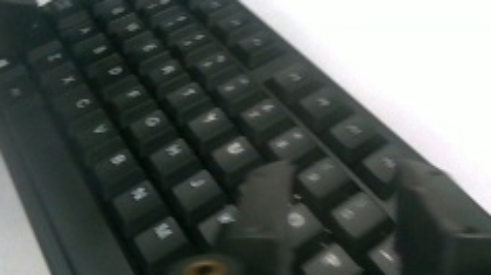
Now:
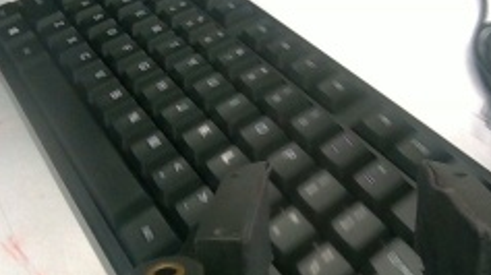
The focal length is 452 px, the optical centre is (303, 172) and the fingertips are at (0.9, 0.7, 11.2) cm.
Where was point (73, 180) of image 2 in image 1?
[59, 264]
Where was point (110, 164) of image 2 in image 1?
[107, 251]
